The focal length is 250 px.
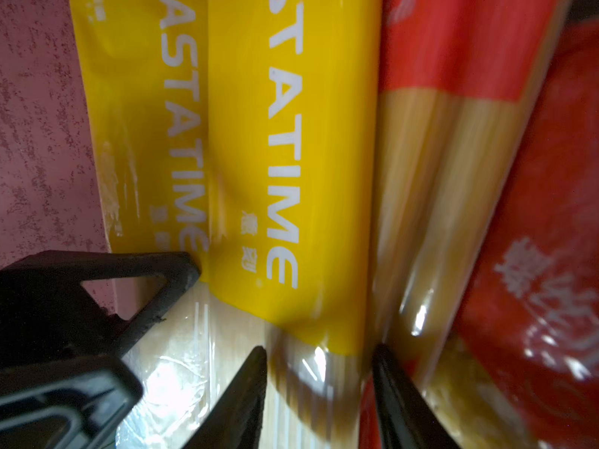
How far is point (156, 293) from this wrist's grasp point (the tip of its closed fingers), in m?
0.089

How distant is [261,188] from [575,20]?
0.102 m

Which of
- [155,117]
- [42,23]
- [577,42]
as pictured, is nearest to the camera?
[577,42]

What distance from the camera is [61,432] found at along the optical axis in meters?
0.071

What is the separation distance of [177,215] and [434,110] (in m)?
0.120

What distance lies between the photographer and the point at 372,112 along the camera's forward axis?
68 mm

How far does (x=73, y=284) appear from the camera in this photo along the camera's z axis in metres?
0.130

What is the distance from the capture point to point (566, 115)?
6.5cm

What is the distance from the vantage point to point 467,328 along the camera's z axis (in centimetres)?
8.1

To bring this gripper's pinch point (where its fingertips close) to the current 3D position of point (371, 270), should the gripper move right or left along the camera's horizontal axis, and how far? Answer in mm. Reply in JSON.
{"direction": "right", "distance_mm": 17}

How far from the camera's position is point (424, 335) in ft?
0.252

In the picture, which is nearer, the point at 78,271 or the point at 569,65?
the point at 569,65

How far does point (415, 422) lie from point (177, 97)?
14.5 centimetres

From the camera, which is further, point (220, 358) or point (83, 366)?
point (220, 358)

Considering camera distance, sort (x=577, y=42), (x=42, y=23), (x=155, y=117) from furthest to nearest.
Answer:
1. (x=42, y=23)
2. (x=155, y=117)
3. (x=577, y=42)

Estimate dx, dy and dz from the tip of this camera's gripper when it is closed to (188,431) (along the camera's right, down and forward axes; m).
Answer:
(-0.067, 0.060, 0.053)

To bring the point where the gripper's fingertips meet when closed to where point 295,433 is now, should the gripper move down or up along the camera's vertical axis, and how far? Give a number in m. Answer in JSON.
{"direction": "down", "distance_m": 0.020}

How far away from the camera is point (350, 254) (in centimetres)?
7.2

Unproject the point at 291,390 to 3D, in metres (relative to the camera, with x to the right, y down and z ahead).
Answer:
(-0.003, 0.054, 0.089)

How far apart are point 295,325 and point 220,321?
0.173 ft

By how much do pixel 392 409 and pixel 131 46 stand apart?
0.168 metres

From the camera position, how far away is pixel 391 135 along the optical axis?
0.222ft

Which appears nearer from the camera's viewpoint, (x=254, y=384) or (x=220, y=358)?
(x=254, y=384)

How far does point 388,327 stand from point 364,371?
0.015m

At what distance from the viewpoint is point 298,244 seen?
0.081 m

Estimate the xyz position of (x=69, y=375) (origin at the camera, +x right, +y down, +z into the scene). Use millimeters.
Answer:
(-58, 36, 69)

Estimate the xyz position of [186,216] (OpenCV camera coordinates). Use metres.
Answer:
(-0.056, -0.004, 0.131)
